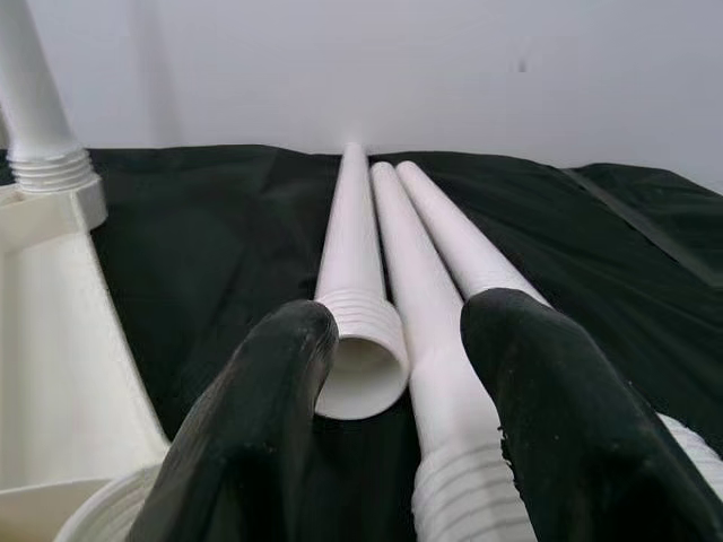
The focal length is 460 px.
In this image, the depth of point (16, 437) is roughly 0.190 m.
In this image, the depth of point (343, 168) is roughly 0.453 m.
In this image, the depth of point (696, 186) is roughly 0.466 m.
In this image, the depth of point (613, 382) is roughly 0.062 m.
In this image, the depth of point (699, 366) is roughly 0.252 m.
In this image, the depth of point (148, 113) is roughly 0.516 m.
